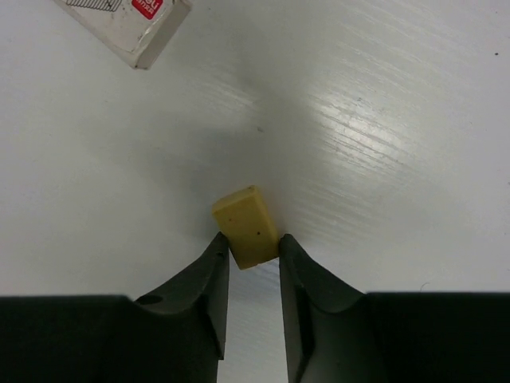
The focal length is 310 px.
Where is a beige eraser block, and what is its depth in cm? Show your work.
Location: (241, 215)
Endpoints: (232, 194), (263, 262)
Apparent size = sqrt((263 - 232)**2 + (262 - 194)**2) = 75 px
Actual size ~ 3.4 cm
Depth = focal length * actual size / apparent size = 310 * 3.4 / 75 = 14.1 cm
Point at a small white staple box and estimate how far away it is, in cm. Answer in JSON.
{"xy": [135, 28], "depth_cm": 10.7}
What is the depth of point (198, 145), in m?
0.135
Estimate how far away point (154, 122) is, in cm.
13.2
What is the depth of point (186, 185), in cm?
14.2
